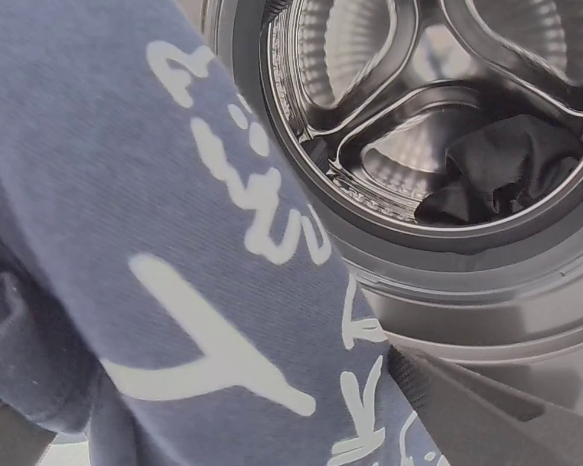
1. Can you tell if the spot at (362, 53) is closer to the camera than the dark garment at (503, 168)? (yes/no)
no
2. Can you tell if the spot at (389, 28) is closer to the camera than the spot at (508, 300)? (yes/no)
no
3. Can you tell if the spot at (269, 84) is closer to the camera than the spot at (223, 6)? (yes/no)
no
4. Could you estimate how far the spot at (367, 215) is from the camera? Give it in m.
about 0.320 m
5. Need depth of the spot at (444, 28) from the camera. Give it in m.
about 0.349 m
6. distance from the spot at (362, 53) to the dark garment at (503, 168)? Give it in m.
about 0.278 m
